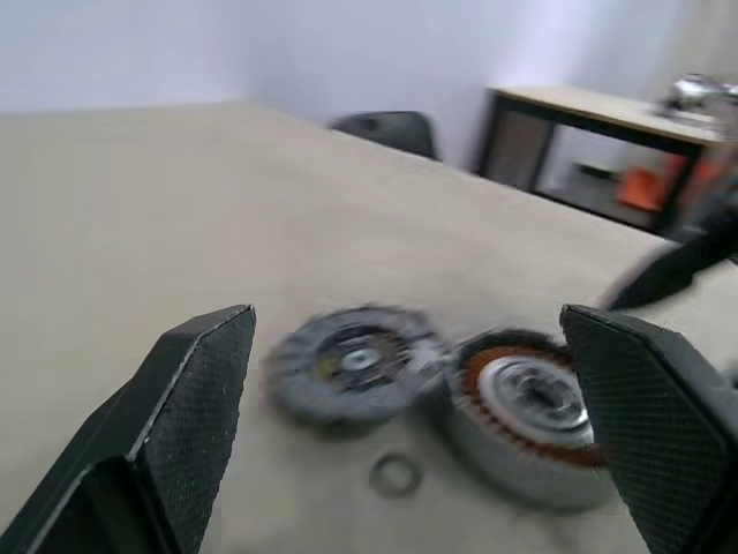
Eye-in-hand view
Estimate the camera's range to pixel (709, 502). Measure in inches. Somewhere near 2.4 inches.
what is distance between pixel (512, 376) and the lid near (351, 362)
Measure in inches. It comes to 3.1 inches.
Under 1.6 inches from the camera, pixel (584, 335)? No.
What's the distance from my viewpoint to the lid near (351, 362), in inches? Maybe 8.9 inches.
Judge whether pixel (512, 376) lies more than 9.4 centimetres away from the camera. Yes.
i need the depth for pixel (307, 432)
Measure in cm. Roughly 19.8 centimetres from the viewpoint.
